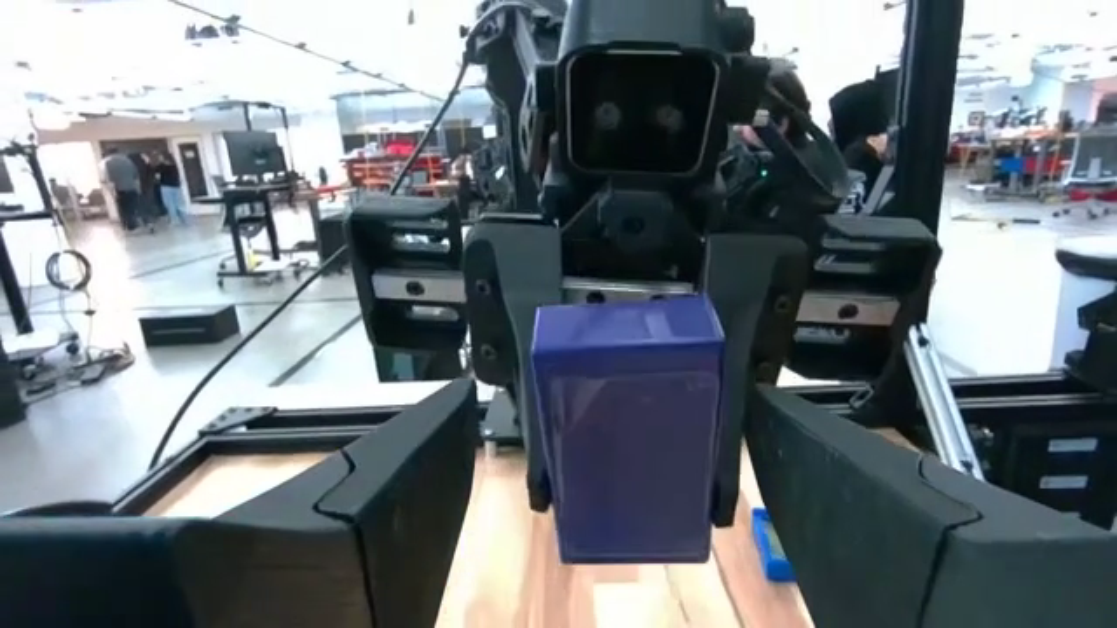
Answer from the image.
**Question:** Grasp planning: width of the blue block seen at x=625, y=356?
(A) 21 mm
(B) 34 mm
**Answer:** (B)

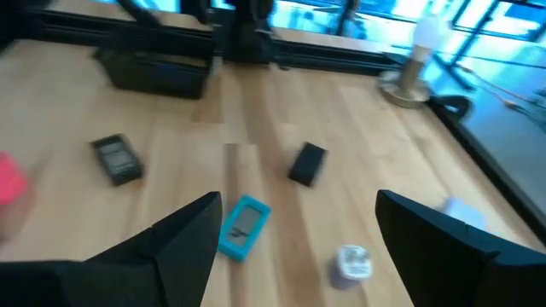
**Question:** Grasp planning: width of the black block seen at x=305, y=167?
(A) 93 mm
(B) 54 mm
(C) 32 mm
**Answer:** (C)

